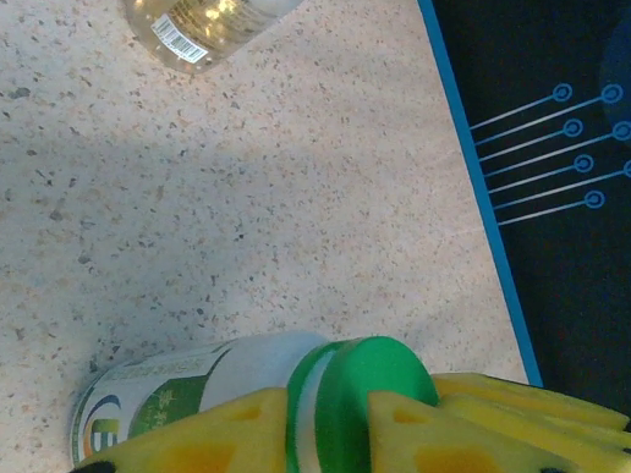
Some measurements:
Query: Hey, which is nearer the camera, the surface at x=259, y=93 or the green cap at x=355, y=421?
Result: the green cap at x=355, y=421
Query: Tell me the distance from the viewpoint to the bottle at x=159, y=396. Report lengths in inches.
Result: ~4.9in
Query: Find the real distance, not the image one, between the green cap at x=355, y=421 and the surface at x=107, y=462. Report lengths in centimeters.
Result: ~4.5cm
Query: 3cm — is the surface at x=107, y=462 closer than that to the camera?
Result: no
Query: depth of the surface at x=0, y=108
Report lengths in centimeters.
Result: ~15.8cm
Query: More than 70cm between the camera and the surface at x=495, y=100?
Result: no
